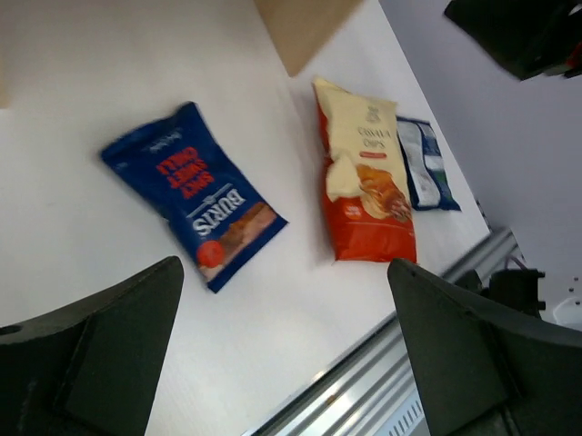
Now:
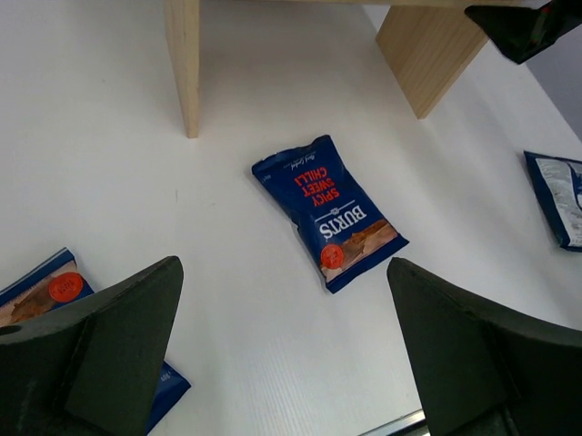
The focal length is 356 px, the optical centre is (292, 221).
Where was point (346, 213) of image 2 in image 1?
[222, 200]
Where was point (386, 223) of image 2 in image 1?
[264, 205]
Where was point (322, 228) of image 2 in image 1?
[196, 224]
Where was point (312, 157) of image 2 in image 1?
[176, 135]
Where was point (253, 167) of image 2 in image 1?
[102, 152]
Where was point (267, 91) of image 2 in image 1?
[107, 36]
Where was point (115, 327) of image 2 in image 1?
on the gripper
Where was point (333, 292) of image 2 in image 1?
[215, 291]
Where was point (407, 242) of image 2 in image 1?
[286, 222]
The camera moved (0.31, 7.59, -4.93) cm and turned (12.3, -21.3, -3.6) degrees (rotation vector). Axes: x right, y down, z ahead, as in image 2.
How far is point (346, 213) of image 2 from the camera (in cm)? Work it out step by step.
Same point in image 1: (222, 200)
Lens distortion: small
Without the rotation = (222, 200) rotated by (-12.3, 21.3, 3.6) degrees = (355, 278)
Parallax in y = 278 - 213 = 65 px
Pixels from centre = 278 - 221 = 57 px
Depth = (focal length * move down - pixels from centre * move ahead) / parallax = (356 * 7.59 - 57 * (-4.93)) / 65 = (2702.04 - (-281.01)) / 65 = 2983.05 / 65 = 45.9 cm
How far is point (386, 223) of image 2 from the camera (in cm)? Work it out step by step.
Same point in image 1: (264, 205)
Lens distortion: small
Without the rotation = (264, 205) rotated by (-12.3, 21.3, 3.6) degrees = (399, 286)
Parallax in y = 286 - 223 = 63 px
Pixels from centre = 286 - 221 = 65 px
Depth = (focal length * move down - pixels from centre * move ahead) / parallax = (356 * 7.59 - 65 * (-4.93)) / 63 = (2702.04 - (-320.45)) / 63 = 3022.49 / 63 = 48.0 cm
